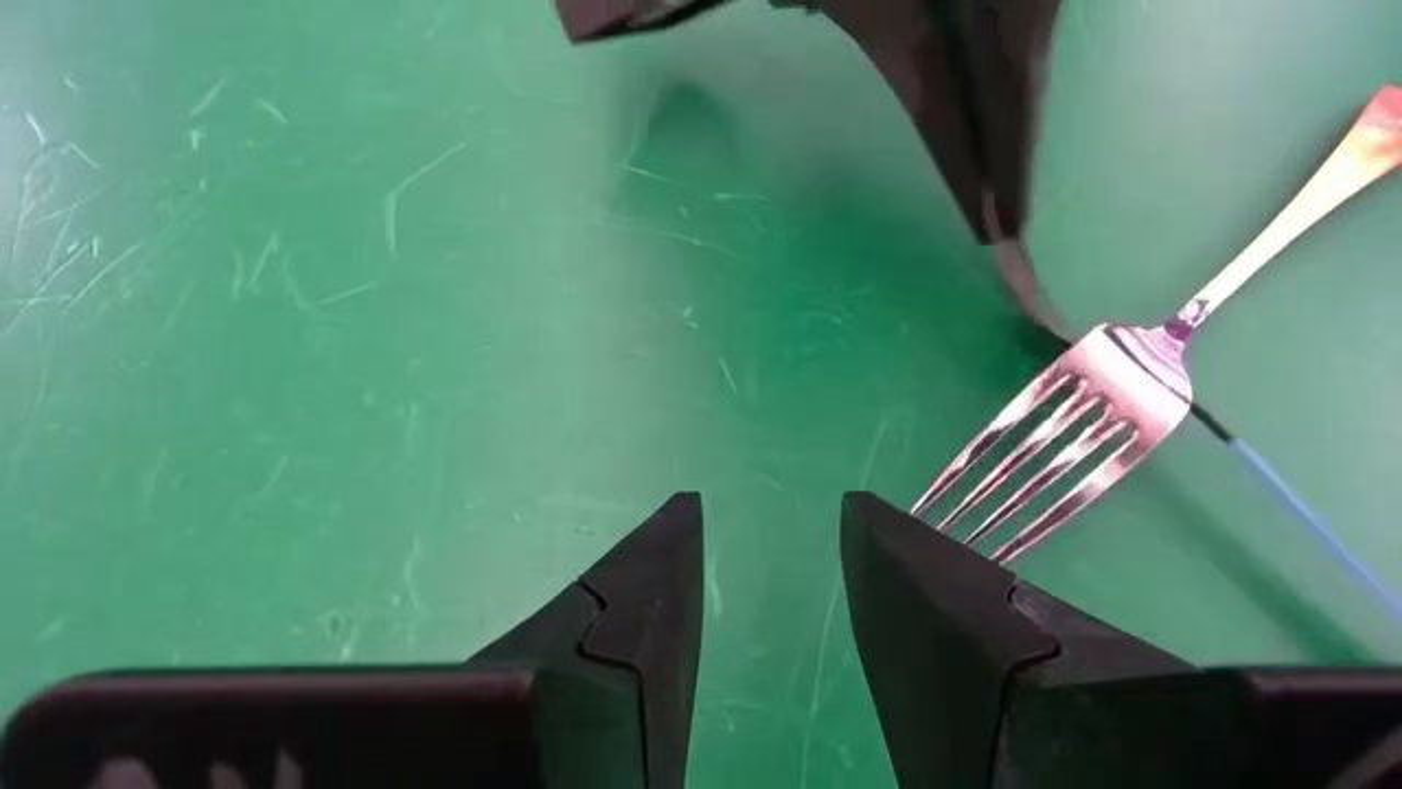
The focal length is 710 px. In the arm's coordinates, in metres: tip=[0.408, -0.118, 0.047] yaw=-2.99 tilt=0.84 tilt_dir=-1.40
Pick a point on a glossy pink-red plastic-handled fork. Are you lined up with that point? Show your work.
Glossy pink-red plastic-handled fork: pixel (1118, 380)
Where the gripper would land if lowered straight down: (760, 594)
Gap right in the picture ≈ 0.083 m
Gap up in the picture ≈ 0.044 m
Picture right, in the arm's axes = (cos(yaw), sin(yaw)) = (cos(-2.99), sin(-2.99)) = (-0.989, -0.151)
Picture up, in the arm's axes = (-sin(yaw), cos(yaw)) = (0.151, -0.989)
Move = gap right × picture right + gap up × picture up = 0.083 × (-0.989, -0.151) + 0.044 × (0.151, -0.989) = (-0.075, -0.056) m
New position = tip + move = (0.408, -0.118) + (-0.075, -0.056) = (0.333, -0.174) m
Distance to move = √((-0.075)² + (-0.056)²) = 0.094 m
Lined up (within 0.02 m)? 0.094 ≥ 0.02, so no
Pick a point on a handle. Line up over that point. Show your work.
Handle: pixel (1365, 156)
Where the gripper would land if lowered straight down: (760, 594)
Gap right in the picture ≈ 0.168 m
Gap up in the picture ≈ 0.114 m
Picture right, in the arm's axes = (cos(yaw), sin(yaw)) = (cos(-2.99), sin(-2.99)) = (-0.989, -0.151)
Picture up, in the arm's axes = (-sin(yaw), cos(yaw)) = (0.151, -0.989)
Move = gap right × picture right + gap up × picture up = 0.168 × (-0.989, -0.151) + 0.114 × (0.151, -0.989) = (-0.149, -0.138) m
New position = tip + move = (0.408, -0.118) + (-0.149, -0.138) = (0.259, -0.256) m
Distance to move = √((-0.149)² + (-0.138)²) = 0.203 m
Lined up before moving (within 0.02 m)? 0.203 ≥ 0.02, so no
